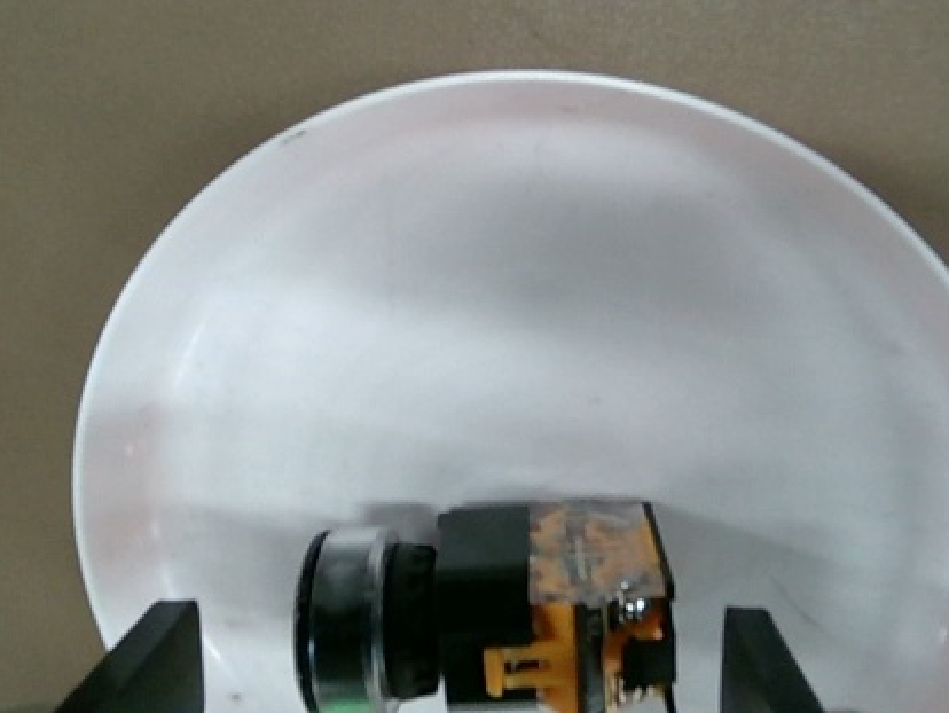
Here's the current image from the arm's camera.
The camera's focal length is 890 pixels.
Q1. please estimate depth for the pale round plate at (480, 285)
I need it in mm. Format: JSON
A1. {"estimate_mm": 174}

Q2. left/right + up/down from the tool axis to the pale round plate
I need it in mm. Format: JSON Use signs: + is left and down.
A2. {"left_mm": -2, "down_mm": -62}

